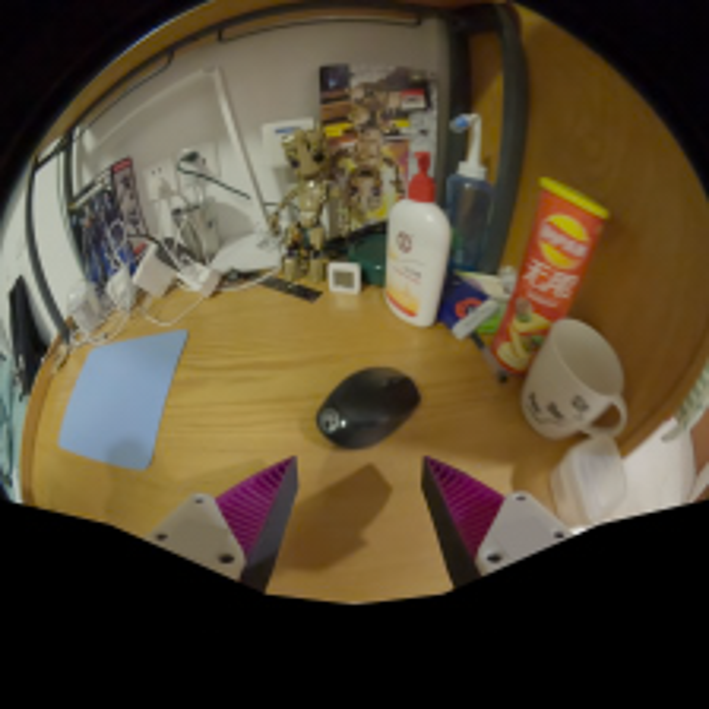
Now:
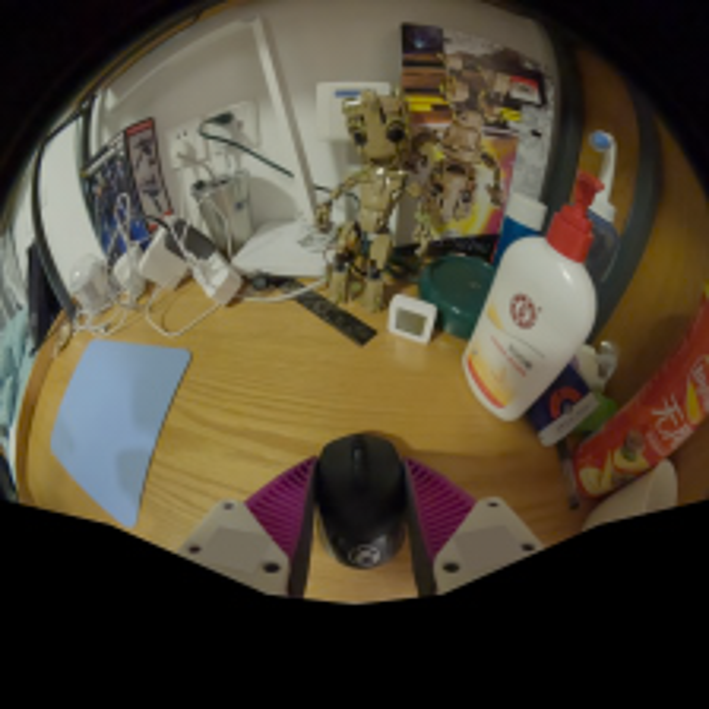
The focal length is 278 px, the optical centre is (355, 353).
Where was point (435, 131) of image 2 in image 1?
[347, 148]
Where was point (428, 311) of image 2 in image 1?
[354, 268]
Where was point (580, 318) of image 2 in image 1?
[440, 233]
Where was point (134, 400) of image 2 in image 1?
[143, 372]
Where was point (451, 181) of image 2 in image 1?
[363, 183]
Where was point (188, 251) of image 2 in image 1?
[177, 259]
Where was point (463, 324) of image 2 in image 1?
[382, 275]
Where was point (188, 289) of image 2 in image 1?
[174, 294]
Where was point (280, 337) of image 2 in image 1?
[254, 307]
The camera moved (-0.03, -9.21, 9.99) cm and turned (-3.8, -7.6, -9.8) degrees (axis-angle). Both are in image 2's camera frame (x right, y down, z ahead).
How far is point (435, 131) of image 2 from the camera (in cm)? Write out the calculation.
Same point in image 1: (347, 148)
Lens distortion: too large to triangulate
Depth by eye ≈ 22.5 cm
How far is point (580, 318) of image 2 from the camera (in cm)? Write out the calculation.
Same point in image 1: (440, 233)
Lens distortion: too large to triangulate
Depth by eye ≈ 11.5 cm
